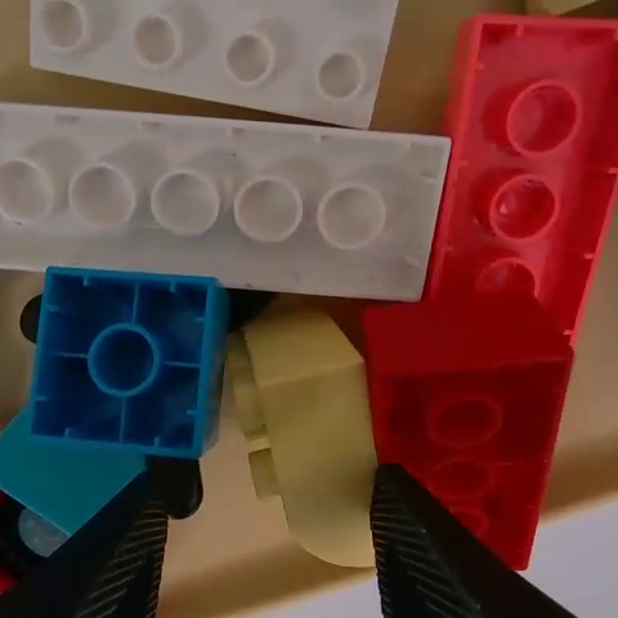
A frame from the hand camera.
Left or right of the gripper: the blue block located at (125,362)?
left
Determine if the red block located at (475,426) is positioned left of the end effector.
No
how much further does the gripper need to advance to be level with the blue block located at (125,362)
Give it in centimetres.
0.8cm ahead.
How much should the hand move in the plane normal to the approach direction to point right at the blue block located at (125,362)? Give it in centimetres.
It's 2.6cm left and 2.4cm up.
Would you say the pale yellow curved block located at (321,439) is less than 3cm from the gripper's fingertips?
Yes
